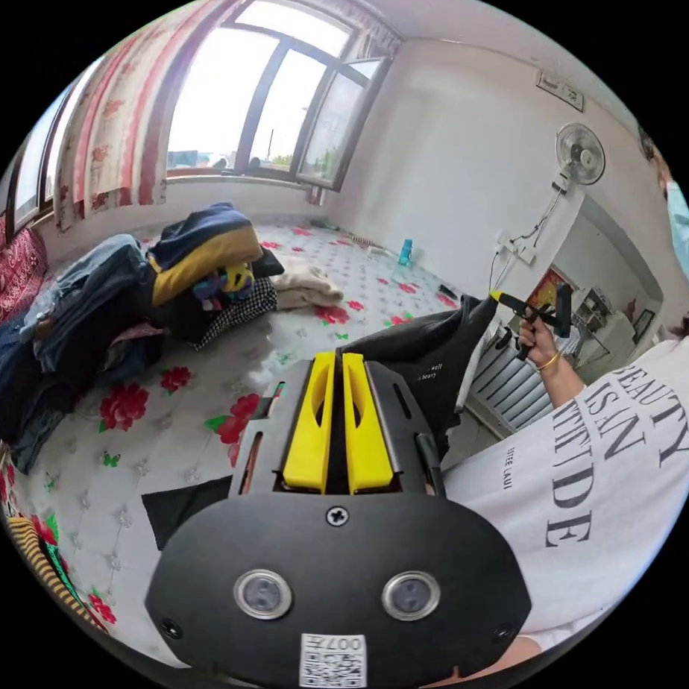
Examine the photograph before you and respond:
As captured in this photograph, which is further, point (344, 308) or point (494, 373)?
point (494, 373)

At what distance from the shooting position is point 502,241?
1.441 metres

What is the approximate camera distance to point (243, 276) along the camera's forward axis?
473mm

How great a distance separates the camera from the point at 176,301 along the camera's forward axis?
1.336 feet

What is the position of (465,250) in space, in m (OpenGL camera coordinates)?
(1.150, 0.904, -1.693)

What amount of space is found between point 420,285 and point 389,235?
2.513 feet

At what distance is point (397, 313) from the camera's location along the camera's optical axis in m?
1.199

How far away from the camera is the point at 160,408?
41.6 cm

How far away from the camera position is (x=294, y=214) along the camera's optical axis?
6.643ft

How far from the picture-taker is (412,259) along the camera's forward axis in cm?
207.1

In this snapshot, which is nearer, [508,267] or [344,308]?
[344,308]

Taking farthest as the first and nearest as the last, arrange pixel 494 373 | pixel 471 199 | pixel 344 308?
pixel 494 373, pixel 471 199, pixel 344 308

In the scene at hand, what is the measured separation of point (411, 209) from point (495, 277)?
1.054 meters

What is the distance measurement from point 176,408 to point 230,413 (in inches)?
6.15

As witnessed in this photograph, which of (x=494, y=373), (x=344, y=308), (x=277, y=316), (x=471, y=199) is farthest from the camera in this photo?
(x=494, y=373)

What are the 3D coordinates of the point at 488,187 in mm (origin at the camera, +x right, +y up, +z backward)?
(1265, 1398, -1285)

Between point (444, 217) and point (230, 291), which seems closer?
point (230, 291)

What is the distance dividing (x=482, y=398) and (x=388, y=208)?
234.2 cm

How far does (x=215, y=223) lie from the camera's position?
1.344 ft

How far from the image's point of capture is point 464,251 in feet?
5.609

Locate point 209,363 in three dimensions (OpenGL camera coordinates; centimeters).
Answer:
(-42.3, -5.6, -57.4)

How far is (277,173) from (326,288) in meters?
1.766

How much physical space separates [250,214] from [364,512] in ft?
7.182
